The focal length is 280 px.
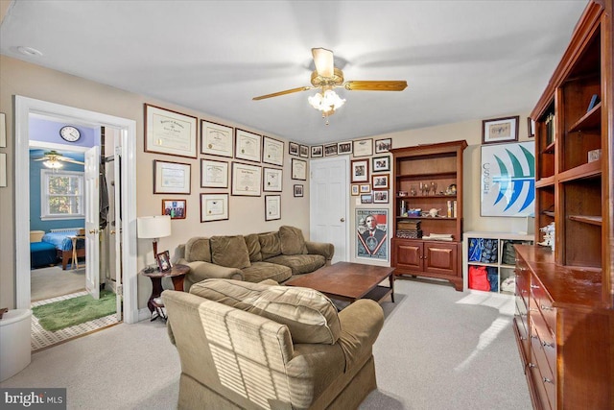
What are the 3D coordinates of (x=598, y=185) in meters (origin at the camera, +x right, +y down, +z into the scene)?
(1.98, -0.13, 1.92)

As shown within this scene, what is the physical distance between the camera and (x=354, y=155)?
5363mm

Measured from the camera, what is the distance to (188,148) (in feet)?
11.8

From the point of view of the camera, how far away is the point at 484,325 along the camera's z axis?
2961mm

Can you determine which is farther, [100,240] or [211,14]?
[100,240]

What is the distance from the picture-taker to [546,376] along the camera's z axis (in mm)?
1458

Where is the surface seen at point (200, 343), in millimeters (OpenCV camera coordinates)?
(-556, 719, 1475)

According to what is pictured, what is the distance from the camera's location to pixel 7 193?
2301 millimetres

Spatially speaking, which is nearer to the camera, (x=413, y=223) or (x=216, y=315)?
(x=216, y=315)

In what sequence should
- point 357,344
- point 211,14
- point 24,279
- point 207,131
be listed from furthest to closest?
point 207,131 > point 24,279 > point 211,14 > point 357,344

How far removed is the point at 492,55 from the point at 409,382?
264 centimetres

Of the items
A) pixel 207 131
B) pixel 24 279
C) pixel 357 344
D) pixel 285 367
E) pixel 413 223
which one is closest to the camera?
pixel 285 367

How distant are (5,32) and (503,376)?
428cm

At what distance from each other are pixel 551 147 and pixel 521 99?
1.26 meters

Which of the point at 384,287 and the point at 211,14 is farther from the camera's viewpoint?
the point at 384,287

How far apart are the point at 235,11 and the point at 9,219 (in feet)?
8.04

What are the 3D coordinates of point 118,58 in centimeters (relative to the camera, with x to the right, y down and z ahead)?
(-155, -121, 234)

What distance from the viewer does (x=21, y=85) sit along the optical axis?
2.36 metres

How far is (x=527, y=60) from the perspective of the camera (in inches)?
95.0

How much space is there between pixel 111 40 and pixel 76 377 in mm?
2500

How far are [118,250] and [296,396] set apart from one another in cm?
291

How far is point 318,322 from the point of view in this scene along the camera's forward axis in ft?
4.17

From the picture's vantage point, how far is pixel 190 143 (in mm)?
3631
